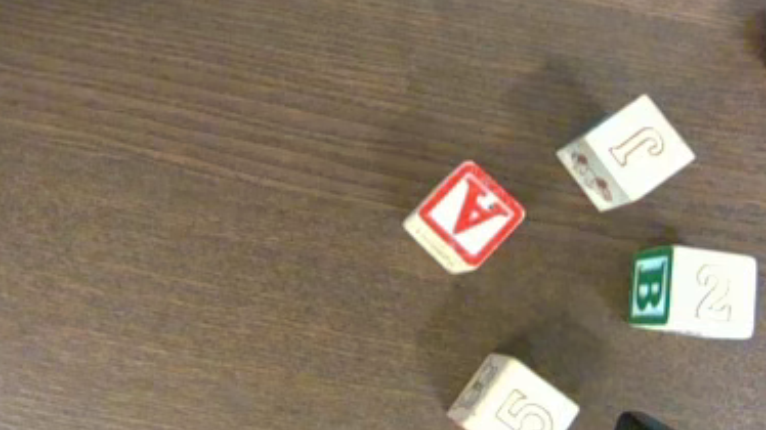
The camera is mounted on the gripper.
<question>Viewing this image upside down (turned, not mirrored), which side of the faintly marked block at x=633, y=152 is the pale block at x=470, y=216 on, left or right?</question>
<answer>right</answer>
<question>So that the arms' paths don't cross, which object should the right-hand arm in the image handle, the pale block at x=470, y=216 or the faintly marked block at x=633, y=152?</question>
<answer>the faintly marked block</answer>
